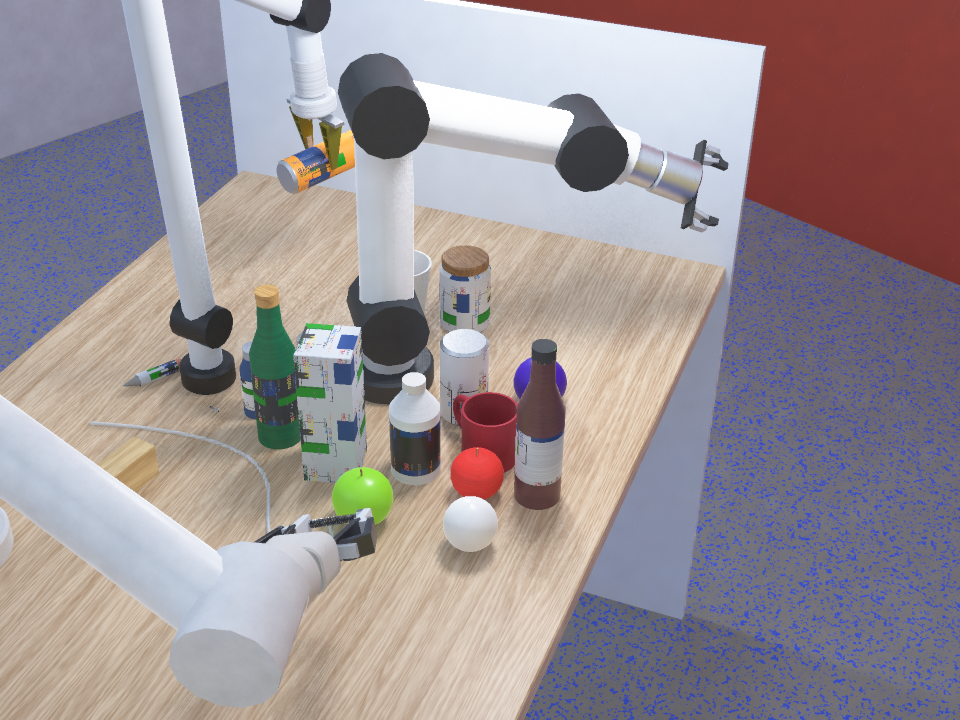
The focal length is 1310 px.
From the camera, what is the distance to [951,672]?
250.9cm

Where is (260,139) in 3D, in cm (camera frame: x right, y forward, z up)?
(-39.6, 235.9, 39.8)

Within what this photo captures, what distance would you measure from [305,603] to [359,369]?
45.2 centimetres

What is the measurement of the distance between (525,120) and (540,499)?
19.23 inches

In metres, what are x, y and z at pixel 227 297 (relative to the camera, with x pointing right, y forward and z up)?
(-0.397, 2.054, 0.098)

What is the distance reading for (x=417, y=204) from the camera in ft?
7.573

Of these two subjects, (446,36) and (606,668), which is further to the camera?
(606,668)

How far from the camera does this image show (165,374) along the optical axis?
1869 mm

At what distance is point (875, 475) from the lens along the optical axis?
9.803 feet

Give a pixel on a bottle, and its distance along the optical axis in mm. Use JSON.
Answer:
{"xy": [273, 374], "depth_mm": 1676}

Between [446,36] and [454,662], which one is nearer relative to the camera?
[454,662]

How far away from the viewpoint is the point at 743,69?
195.6 centimetres

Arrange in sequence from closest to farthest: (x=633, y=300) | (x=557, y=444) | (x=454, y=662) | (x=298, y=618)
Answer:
1. (x=298, y=618)
2. (x=454, y=662)
3. (x=557, y=444)
4. (x=633, y=300)

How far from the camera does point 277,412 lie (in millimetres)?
1711

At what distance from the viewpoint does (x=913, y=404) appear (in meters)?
3.212

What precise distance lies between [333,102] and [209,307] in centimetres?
35.1

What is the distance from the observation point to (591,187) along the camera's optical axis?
1759 millimetres

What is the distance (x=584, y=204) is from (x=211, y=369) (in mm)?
707
